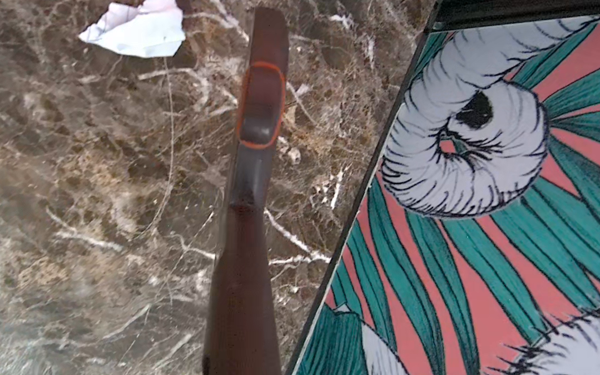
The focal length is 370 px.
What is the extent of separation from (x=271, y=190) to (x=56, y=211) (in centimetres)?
18.1

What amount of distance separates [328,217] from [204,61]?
7.95 inches

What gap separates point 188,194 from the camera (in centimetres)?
29.7

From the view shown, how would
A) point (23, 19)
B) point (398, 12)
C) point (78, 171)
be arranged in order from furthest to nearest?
point (398, 12), point (78, 171), point (23, 19)

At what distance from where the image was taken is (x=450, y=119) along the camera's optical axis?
0.475 metres

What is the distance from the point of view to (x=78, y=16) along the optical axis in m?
0.222

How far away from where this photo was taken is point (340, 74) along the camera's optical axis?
377 mm

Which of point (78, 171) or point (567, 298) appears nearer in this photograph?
point (78, 171)

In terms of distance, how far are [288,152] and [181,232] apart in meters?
0.122

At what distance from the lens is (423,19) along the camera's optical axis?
0.438 m

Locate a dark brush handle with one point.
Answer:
(256, 127)

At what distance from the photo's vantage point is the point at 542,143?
1.322 feet

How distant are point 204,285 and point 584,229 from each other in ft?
1.076

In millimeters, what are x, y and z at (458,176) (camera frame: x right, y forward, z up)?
(168, 445, 10)

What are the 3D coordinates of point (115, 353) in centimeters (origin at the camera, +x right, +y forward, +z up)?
(-15.1, 28.2, -12.7)

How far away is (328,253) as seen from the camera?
1.374ft

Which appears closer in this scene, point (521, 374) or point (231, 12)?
point (231, 12)

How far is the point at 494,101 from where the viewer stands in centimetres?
44.8
